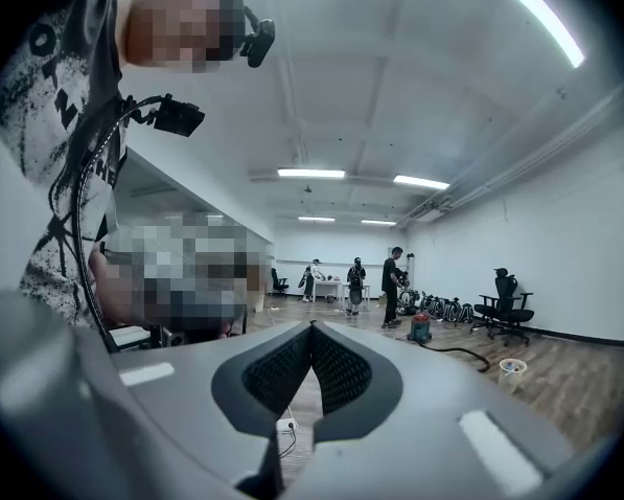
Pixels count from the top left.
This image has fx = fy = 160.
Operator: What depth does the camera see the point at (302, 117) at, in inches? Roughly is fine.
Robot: About 91 inches
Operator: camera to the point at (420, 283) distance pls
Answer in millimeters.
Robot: About 5025 millimeters
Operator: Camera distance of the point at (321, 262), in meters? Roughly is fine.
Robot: About 6.21 meters
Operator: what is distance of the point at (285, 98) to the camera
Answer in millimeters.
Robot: About 1835 millimeters
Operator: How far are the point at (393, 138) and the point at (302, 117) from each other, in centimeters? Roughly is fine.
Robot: About 181 centimeters
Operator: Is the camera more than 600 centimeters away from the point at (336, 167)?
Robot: No
